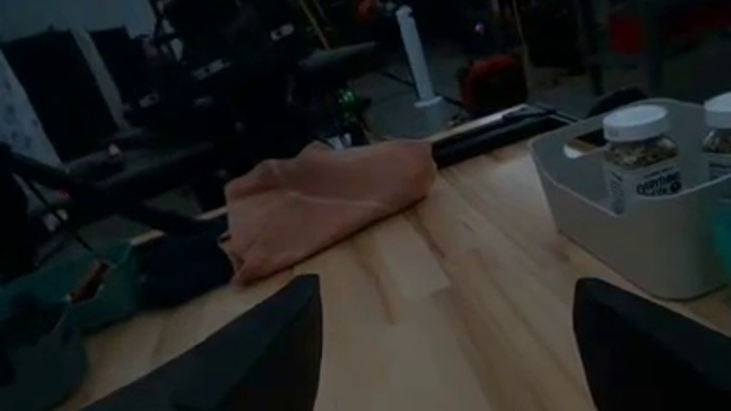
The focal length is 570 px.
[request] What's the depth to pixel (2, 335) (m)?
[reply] ~0.536 meters.
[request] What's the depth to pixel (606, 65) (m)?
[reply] ~3.024 meters.
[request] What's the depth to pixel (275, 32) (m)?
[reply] ~0.597 meters.
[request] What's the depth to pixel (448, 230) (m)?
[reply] ~0.570 meters.
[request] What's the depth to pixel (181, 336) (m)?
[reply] ~0.547 meters.
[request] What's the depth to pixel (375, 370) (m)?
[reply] ~0.400 meters.
